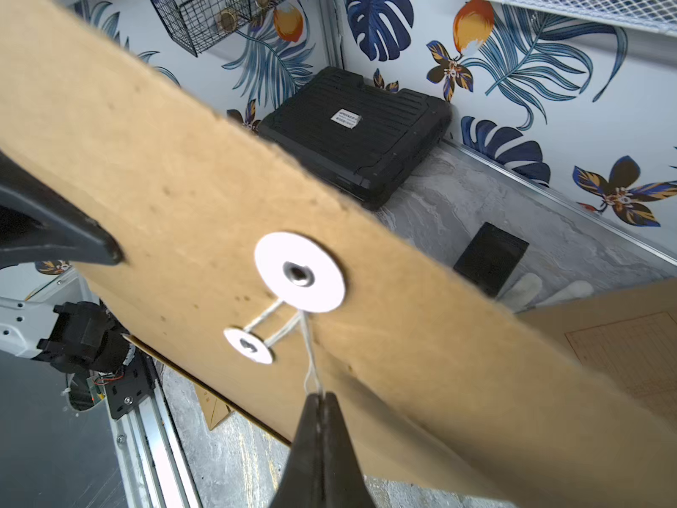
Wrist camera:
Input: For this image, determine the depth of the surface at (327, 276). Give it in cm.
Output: About 6.5cm.
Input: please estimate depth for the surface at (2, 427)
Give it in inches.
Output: It's roughly 18.7in from the lens.
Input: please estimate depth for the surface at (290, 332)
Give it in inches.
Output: Estimated at 3.9in.
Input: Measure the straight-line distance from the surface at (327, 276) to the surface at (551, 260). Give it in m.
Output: My estimate is 0.549m.
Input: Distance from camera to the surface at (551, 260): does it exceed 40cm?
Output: Yes.
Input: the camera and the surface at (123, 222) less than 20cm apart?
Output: Yes.
